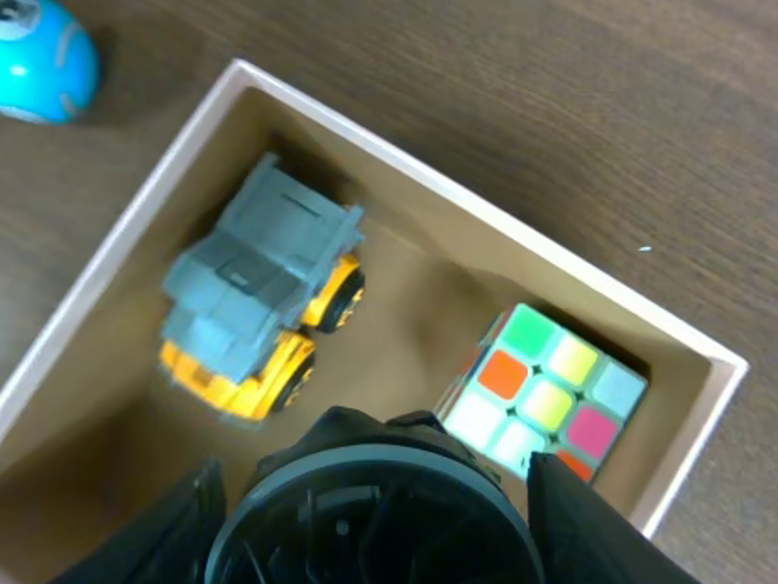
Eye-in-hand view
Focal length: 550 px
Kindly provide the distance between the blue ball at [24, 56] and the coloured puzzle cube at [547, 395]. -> Straight line: 0.271 meters.
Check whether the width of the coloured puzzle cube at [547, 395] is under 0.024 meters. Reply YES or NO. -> NO
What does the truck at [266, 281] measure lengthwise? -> Somewhere around 0.096 meters.
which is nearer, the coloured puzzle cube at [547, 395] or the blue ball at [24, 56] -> The coloured puzzle cube is nearer.
